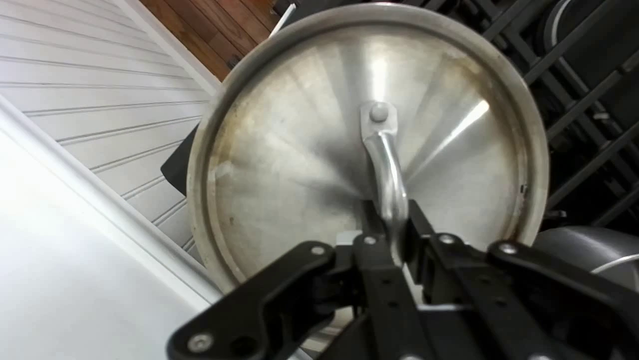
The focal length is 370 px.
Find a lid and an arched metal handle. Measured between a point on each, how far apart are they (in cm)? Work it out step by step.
Lid: at (278, 181), depth ≈ 18.5 cm
Arched metal handle: at (378, 113), depth ≈ 16.8 cm
Gap in the image plane ≈ 5.7 cm
Depth gap = 18.5 - 16.8 = 1.7 cm
Straight-line distance = √(gap in the image plane² + depth gap²) = √(5.7² + 1.7²) = 5.9 cm
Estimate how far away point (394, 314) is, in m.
0.084
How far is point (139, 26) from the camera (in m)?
1.048
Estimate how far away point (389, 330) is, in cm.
7.8
